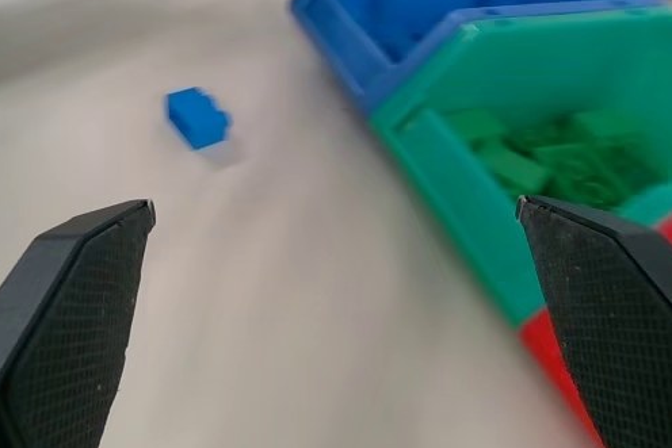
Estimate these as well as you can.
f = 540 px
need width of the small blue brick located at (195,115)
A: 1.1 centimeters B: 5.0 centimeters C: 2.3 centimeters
C
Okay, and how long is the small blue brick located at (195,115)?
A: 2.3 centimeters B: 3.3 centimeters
B
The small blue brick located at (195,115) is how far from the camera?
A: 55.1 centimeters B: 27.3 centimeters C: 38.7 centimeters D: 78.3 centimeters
B
